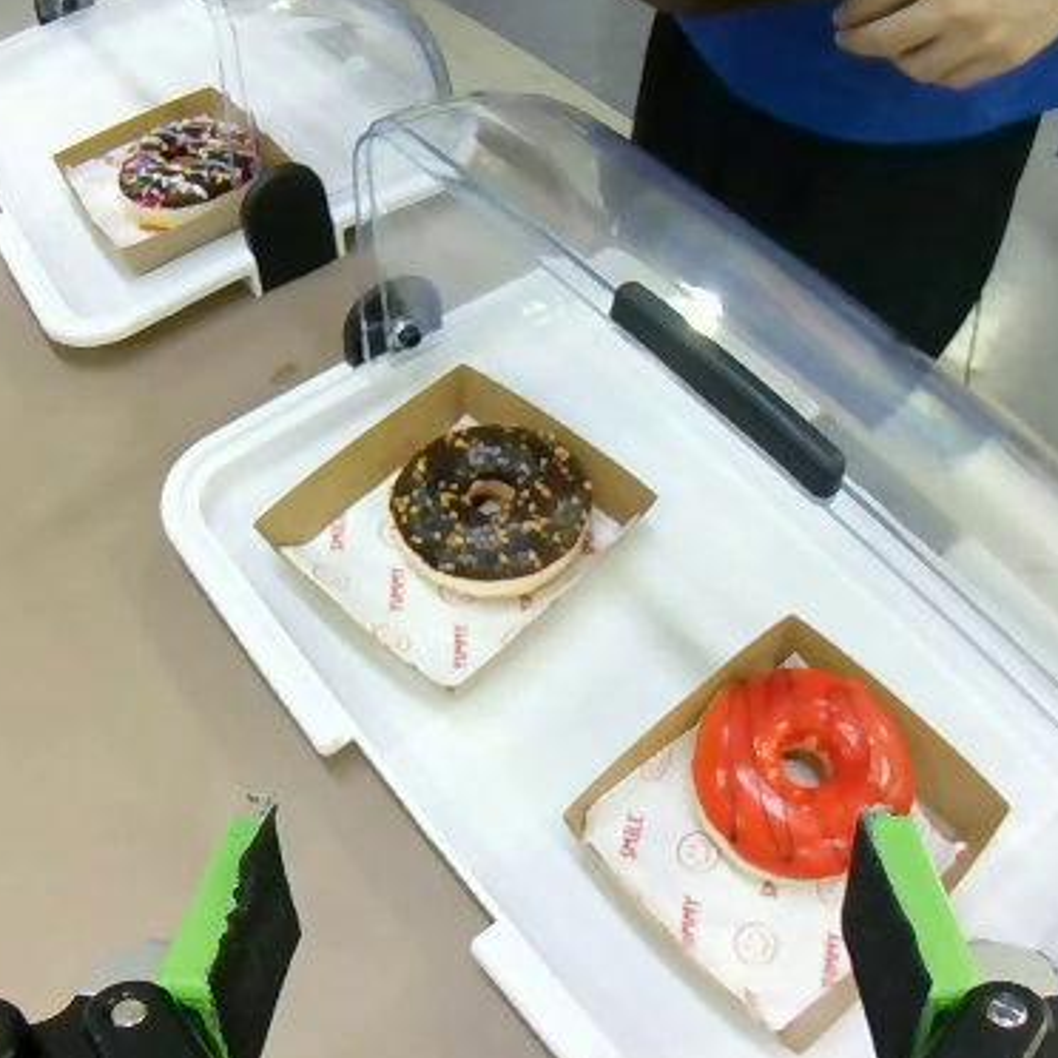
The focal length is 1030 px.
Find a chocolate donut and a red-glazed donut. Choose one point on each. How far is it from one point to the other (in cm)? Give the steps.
Chocolate donut: pixel (493, 501), depth ≈ 47.9 cm
Red-glazed donut: pixel (789, 829), depth ≈ 38.6 cm
Gap across the image ≈ 17.9 cm
Depth gap = 47.9 − 38.6 = 9.3 cm
Total distance = √(gap across the image² + depth gap²) = √(17.9² + 9.3²) = 20.2 cm
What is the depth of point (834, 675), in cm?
42.8
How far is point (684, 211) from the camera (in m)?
0.380
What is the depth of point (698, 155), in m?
0.789
